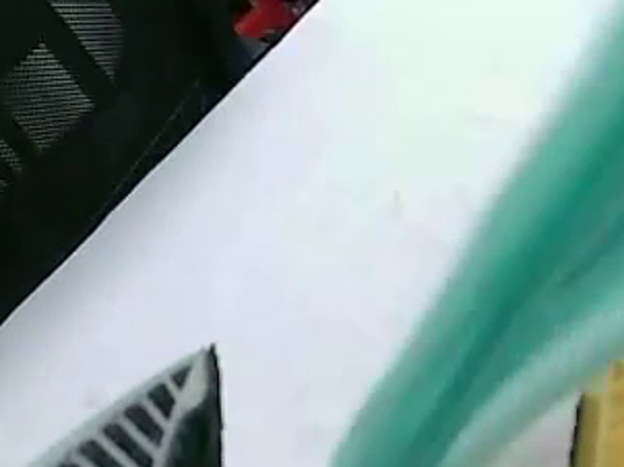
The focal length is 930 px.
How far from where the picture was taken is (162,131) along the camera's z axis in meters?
0.707

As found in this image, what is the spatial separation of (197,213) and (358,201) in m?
0.104

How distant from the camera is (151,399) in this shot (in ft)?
0.410

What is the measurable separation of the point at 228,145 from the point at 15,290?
21.5 centimetres

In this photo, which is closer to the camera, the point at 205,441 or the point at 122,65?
the point at 205,441

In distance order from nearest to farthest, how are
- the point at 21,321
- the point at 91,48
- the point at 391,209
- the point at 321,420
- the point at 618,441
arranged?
the point at 618,441 < the point at 321,420 < the point at 391,209 < the point at 21,321 < the point at 91,48

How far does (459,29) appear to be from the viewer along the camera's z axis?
1.664 ft

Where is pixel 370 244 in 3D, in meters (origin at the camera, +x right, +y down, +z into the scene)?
(0.026, 0.005, 0.421)

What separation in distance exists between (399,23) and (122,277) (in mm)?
216

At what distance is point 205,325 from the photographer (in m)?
0.437

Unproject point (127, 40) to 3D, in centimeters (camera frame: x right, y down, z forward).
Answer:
(-13.1, -13.7, 65.5)

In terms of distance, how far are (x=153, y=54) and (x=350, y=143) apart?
0.831 feet

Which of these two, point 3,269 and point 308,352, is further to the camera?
point 3,269

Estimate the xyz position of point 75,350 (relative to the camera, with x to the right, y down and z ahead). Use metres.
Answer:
(-0.120, 0.059, 0.471)

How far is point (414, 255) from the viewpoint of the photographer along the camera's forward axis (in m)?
0.402

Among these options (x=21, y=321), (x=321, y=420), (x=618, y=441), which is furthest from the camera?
(x=21, y=321)

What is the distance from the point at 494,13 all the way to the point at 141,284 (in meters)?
0.237

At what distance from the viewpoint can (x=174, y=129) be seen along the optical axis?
0.716 meters

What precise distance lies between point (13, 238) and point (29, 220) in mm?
17

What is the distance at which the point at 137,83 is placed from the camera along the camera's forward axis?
67.7 cm

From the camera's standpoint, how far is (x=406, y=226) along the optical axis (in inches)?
16.49

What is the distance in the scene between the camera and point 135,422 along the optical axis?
0.392 feet
